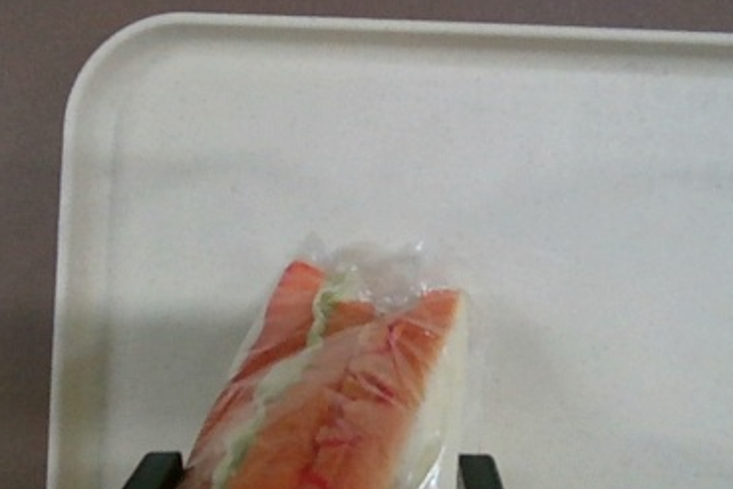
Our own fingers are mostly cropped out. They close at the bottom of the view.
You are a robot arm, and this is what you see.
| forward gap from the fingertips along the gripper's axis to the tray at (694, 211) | 7 centimetres |
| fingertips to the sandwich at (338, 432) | right: 0 centimetres, then up: 2 centimetres, then back: 1 centimetre |
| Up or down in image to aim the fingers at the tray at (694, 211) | up |
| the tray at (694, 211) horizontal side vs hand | right |
